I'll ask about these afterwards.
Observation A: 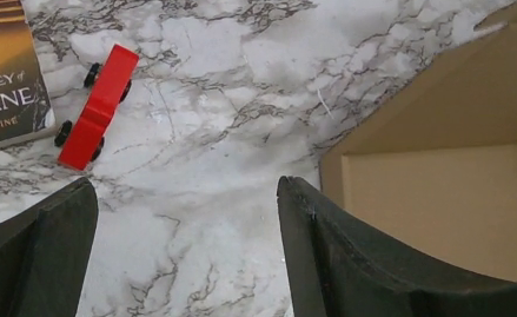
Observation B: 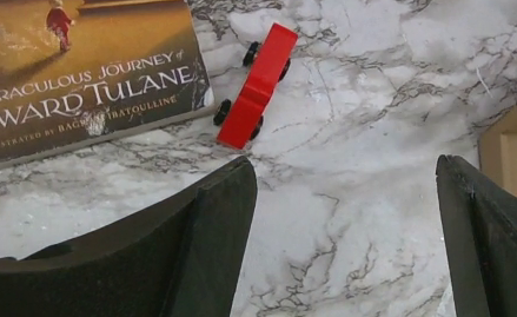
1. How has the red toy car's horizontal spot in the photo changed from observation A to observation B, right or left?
Right.
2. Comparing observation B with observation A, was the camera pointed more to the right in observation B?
No.
